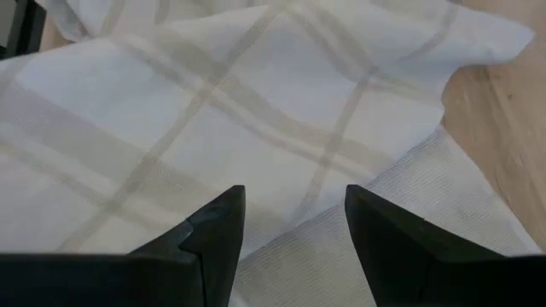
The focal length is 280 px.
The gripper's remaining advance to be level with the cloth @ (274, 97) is 71 mm.
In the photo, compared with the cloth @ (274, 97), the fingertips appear lower.
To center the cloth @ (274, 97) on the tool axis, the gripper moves 9 mm left and 29 mm up.
